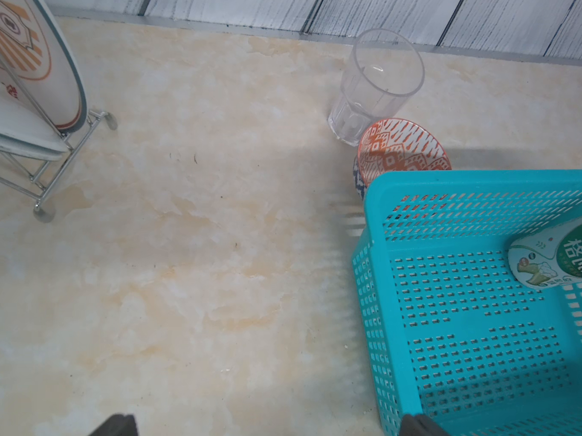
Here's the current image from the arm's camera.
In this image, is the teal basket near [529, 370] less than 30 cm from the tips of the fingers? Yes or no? No.
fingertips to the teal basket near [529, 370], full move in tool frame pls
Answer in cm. Right: 32.2 cm, down: 17.6 cm, forward: 18.3 cm.
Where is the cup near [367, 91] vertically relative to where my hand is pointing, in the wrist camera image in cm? Up: 9.7 cm.
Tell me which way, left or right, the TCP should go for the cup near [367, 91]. Right.
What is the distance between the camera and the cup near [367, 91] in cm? 29.7 cm.
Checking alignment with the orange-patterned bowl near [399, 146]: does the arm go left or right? Right.
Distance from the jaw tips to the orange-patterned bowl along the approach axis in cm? 29.3 cm.
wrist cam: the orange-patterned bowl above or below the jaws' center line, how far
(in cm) Up: 4.5 cm.
